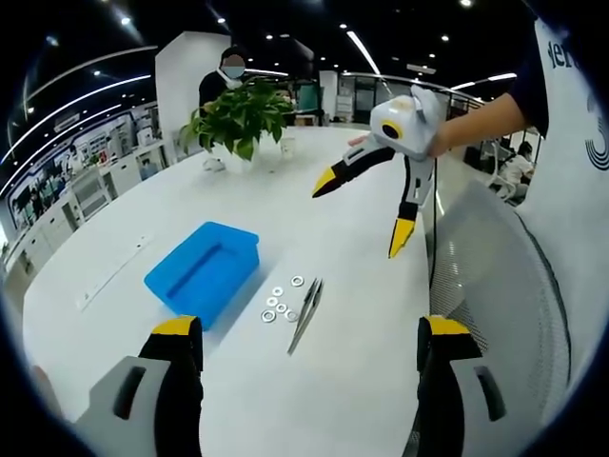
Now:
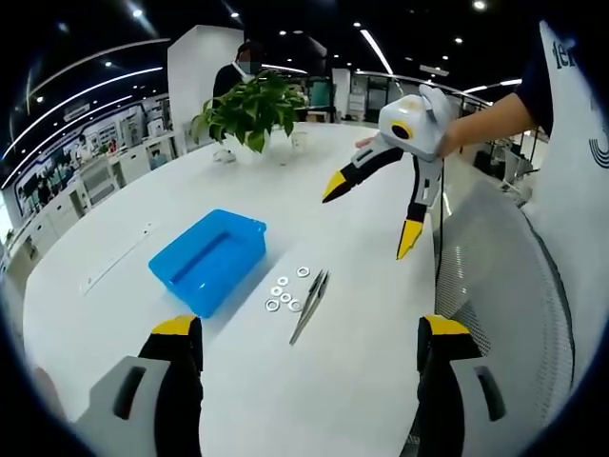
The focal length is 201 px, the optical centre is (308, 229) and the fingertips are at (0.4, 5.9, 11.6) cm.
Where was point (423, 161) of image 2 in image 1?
[414, 160]
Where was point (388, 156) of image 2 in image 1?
[379, 155]
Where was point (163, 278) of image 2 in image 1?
[158, 293]
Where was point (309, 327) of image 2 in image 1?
[306, 336]
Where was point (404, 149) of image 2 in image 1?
[396, 149]
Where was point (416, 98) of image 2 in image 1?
[406, 99]
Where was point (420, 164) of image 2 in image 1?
[411, 163]
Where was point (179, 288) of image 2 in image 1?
[174, 302]
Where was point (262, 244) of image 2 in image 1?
[255, 255]
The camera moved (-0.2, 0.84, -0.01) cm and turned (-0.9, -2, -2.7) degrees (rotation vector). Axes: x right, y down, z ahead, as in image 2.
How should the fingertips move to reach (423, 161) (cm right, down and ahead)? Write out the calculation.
Same point in image 1: (414, 160)
Lens distortion: too large to triangulate
Depth: about 20.7 cm
Right of the camera: about 14.2 cm
Down from the camera: about -8.3 cm
Offset = (right, down, depth) - fingertips = (14.2, -8.3, 20.7) - (0.4, 5.9, 11.6) = (13.8, -14.2, 9.1) cm
Between the fingers? no
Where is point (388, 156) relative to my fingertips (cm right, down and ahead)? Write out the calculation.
Same point in image 1: (379, 155)
Lens distortion: small
With the camera's turn undone = (379, 155) rotated by (0.9, 2, 2.7) degrees = (391, 154)
Parallax in x = 391 - 388 = 3 px, too small to triangulate
Depth: about 23.9 cm
Right of the camera: about 10.7 cm
Down from the camera: about -9.6 cm
Offset = (right, down, depth) - fingertips = (10.7, -9.6, 23.9) - (0.4, 5.9, 11.6) = (10.3, -15.5, 12.3) cm
Between the fingers? no
